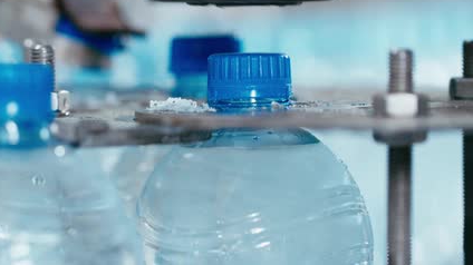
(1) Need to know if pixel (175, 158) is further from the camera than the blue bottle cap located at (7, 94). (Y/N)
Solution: Y
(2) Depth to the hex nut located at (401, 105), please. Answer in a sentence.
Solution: The hex nut located at (401, 105) sits 58.0 centimetres from the camera.
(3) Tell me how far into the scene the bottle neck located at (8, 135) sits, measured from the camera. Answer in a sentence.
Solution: Along the camera's viewing axis, the bottle neck located at (8, 135) is 58.2 centimetres out.
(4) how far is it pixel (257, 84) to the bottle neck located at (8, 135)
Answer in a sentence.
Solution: The distance separating pixel (257, 84) and the bottle neck located at (8, 135) is roughly 9.9 centimetres.
